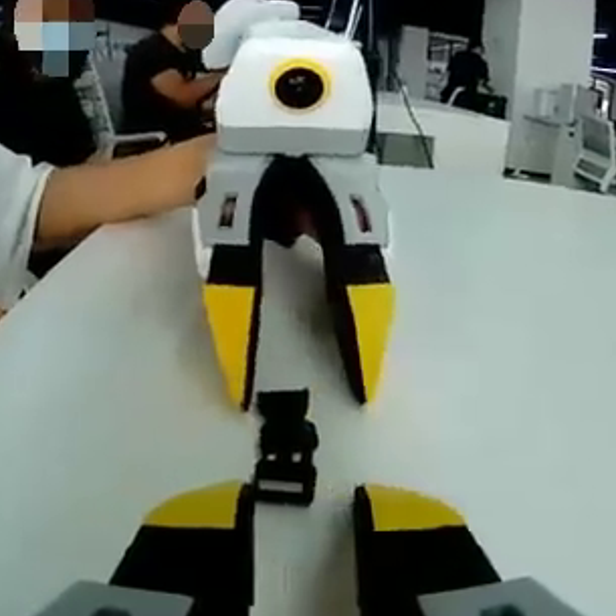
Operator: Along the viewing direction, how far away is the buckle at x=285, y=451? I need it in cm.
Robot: I'd estimate 15.3 centimeters.
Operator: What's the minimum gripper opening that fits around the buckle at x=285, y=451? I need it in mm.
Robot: Around 22 millimeters, I'd say.
